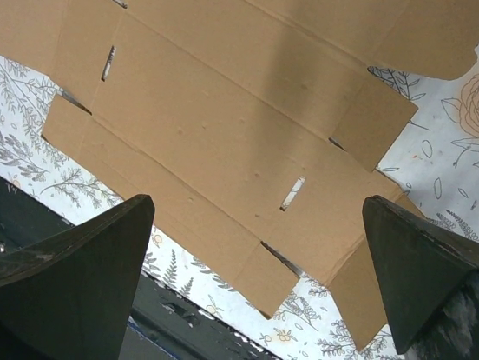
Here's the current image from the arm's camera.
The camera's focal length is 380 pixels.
Q1. What lateral offset separates the cardboard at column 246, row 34 from the gripper's fingertips?
A1. Left: 0.008 m

Q2. How far away does the cardboard sit from the point where this was shot?
[1] 0.559 m [2] 0.163 m [3] 0.246 m [4] 0.371 m
A2. [3] 0.246 m

